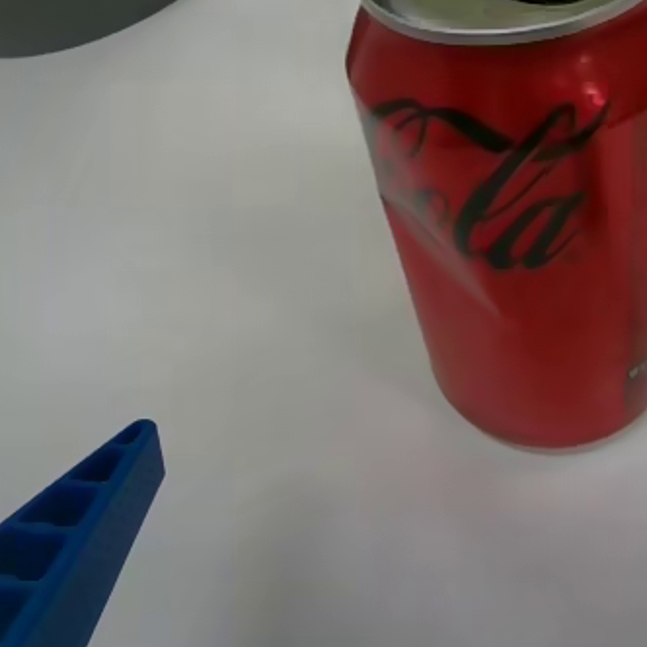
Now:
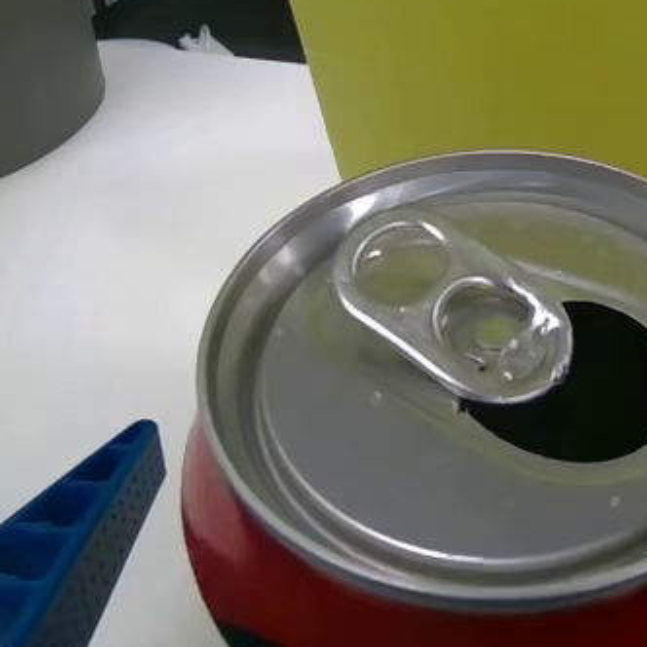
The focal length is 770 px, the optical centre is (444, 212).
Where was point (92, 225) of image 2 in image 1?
[221, 50]
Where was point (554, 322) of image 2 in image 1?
out of view
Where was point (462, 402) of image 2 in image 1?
out of view
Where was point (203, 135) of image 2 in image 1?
out of view
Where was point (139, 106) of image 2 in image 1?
out of view
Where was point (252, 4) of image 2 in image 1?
out of view
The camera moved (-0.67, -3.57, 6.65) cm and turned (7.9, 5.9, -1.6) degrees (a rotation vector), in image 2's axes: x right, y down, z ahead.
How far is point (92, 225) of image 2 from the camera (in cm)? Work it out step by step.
Match in image 1: (221, 50)
Lens distortion: small
With the camera's turn undone = (221, 50) rotated by (-7.9, -5.9, 1.6) degrees = (141, 147)
Shift in y = 147 - 225 = -78 px
Pixels from centre = 147 - 212 = -65 px
Depth = (focal length * move down - pixels from centre * move ahead) / shift = (770 * (-3.57) - (-65) * 6.65) / (-78) = (-2748.9 - (-432.25)) / (-78) = -2316.65 / (-78) = 29.7 cm
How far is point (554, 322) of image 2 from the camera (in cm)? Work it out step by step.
Match in image 1: out of view, so can't triangulate
Depth by eye: about 7.1 cm
